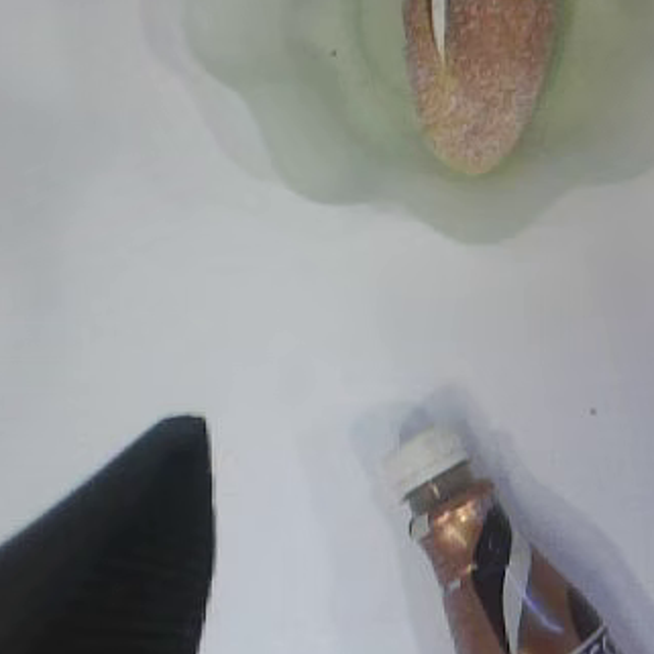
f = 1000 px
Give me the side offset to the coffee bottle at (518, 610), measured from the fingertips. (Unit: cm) Right by 1.5 centimeters
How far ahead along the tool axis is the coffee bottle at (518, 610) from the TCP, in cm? 18.9 centimeters
